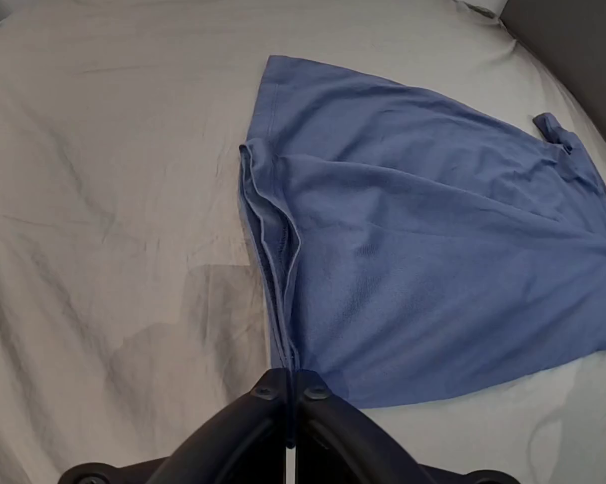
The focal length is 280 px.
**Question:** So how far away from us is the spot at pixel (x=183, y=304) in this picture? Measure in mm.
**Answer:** ~168 millimeters

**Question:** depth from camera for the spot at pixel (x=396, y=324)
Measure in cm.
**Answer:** ~17.8 centimeters

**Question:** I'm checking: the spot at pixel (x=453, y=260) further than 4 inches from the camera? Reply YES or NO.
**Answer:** YES

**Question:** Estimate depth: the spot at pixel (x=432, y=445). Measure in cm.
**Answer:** ~15.9 centimeters

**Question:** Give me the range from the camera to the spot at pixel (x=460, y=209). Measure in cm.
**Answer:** ~22.9 centimeters

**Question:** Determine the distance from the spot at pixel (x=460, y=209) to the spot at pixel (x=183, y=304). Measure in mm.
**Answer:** ~235 millimeters

